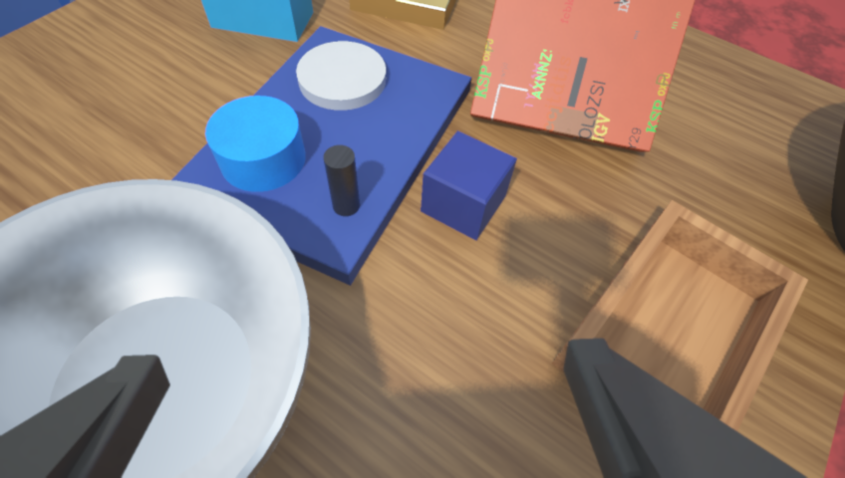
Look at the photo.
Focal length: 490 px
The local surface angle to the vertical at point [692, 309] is 90°.
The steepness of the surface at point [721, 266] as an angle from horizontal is 90°.
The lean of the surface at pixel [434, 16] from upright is 0°.
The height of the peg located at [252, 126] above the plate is 2.1 cm.
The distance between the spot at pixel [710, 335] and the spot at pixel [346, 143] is 18.0 cm.
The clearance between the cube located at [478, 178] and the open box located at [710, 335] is 5.7 cm.
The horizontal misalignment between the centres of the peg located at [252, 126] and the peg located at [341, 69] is 6.6 cm.
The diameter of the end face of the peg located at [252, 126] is 3.9 cm.
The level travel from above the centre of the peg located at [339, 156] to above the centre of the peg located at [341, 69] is 8.4 cm.
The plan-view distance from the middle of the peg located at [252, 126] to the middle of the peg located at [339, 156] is 4.9 cm.
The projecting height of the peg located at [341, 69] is 0.7 cm.
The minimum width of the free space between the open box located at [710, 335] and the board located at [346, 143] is 8.8 cm.
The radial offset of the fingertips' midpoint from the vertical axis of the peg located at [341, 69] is 18.5 cm.
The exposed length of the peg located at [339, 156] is 3.2 cm.
